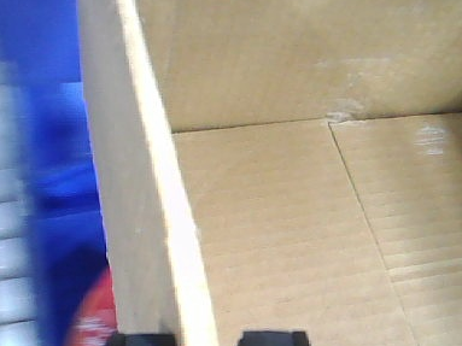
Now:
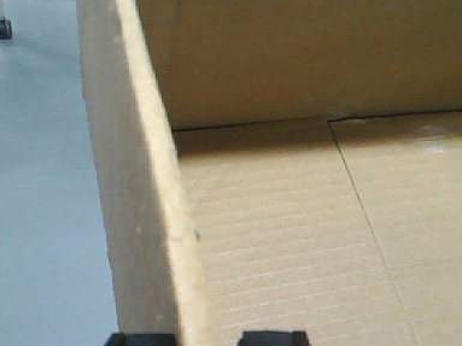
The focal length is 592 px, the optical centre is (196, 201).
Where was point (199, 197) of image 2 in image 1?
[202, 197]
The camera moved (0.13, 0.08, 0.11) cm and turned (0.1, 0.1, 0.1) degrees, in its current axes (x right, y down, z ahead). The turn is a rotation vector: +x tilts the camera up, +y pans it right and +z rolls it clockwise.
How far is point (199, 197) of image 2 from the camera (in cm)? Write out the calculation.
In image 1: (202, 197)
Lens distortion: small
Corrected for the turn = (202, 197) rotated by (-0.1, -0.1, -0.1) degrees = (201, 198)
Parallax in x = 201 - 199 = 2 px, too small to triangulate
Depth ≈ 34.7 cm
